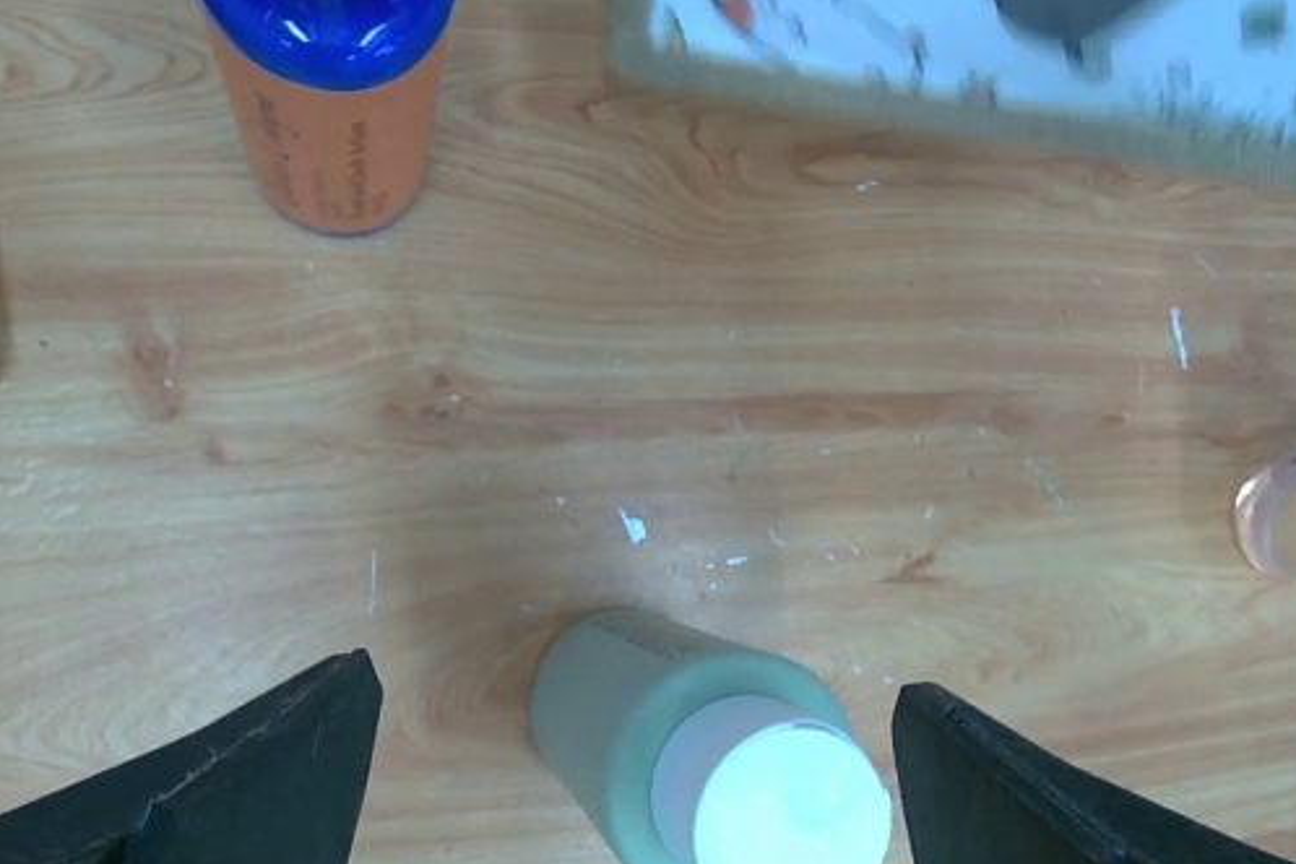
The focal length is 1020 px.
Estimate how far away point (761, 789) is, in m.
0.218
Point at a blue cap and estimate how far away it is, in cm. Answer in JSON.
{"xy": [318, 32], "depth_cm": 20.8}
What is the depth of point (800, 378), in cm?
38.4
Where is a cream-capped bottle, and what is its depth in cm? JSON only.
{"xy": [706, 753], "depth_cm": 22.3}
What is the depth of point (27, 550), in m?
0.319
